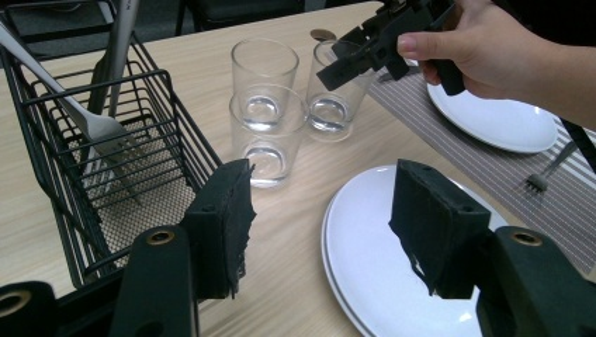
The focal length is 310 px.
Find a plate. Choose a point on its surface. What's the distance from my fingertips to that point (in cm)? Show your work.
Where the fingertips would meet: at (325, 185), depth ≈ 11.2 cm
Plate: at (508, 122), depth ≈ 46.6 cm
Forward = object depth - fingertip depth = 46.6 - 11.2 = 35.4 cm
Right of the fingertips ≈ 31.7 cm
Down from the fingertips ≈ -7.6 cm
Total distance = √(forward² + right² + down²) = √(35.4² + 31.7² + (-7.6)²) = 48.1 cm
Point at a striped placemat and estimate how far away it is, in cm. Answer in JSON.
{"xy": [557, 211], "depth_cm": 37.4}
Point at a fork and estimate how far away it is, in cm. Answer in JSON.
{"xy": [537, 180], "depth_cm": 39.5}
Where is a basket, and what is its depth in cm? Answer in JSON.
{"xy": [108, 205], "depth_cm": 27.2}
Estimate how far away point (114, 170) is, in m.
0.266
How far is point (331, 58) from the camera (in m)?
0.359
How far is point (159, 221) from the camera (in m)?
0.282
